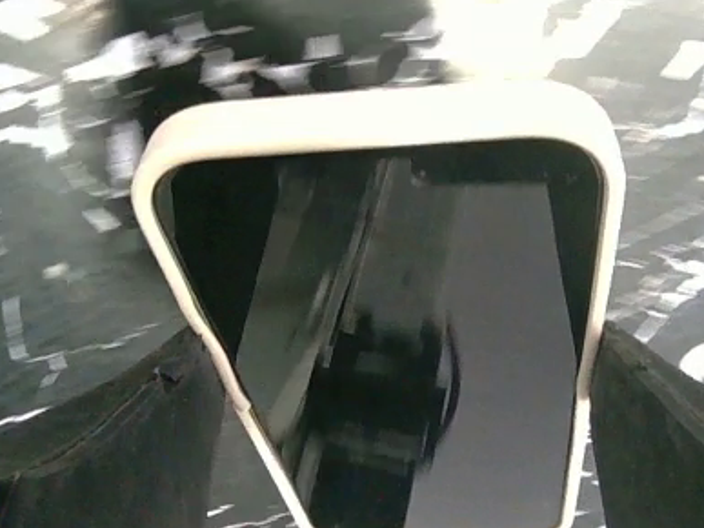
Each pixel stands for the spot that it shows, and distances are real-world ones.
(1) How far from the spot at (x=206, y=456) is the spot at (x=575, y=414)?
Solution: Roughly 2.8 inches.
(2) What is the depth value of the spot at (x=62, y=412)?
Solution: Maybe 3.9 inches.
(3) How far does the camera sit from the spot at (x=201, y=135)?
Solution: About 4.2 inches.
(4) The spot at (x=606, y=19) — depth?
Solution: The spot at (x=606, y=19) sits about 6.1 inches away.
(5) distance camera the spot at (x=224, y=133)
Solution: About 4.2 inches from the camera.
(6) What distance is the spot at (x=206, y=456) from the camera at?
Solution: I'd say 5.1 inches.
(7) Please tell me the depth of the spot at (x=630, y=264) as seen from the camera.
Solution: It's 7.4 inches away.
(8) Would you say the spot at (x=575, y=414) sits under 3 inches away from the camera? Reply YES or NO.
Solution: NO
